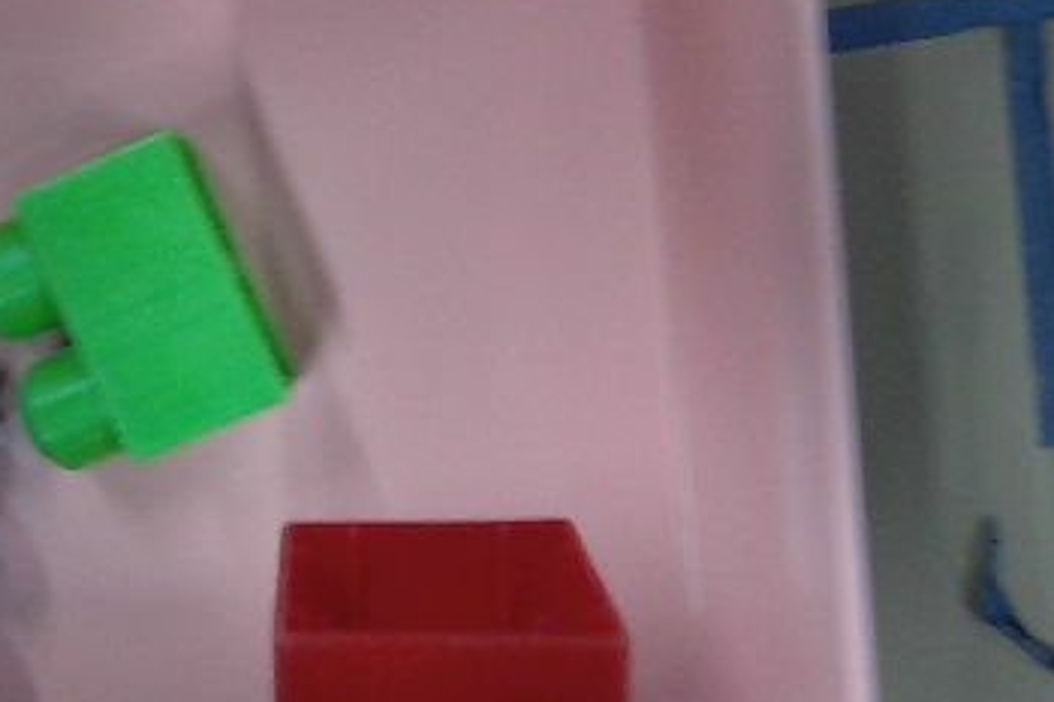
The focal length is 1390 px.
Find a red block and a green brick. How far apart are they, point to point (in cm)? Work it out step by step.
Red block: pixel (453, 655), depth: about 12.4 cm
Green brick: pixel (118, 257), depth: about 29.8 cm
Difference in the image plane: about 7.3 cm
Depth difference = 29.8 - 12.4 = 17.4 cm
Distance = sqrt(difference in the image plane^2 + depth difference^2) = sqrt(7.3^2 + 17.4^2) = 18.9 cm
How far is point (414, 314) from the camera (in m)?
0.330
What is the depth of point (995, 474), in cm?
33.0
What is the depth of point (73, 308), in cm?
29.9
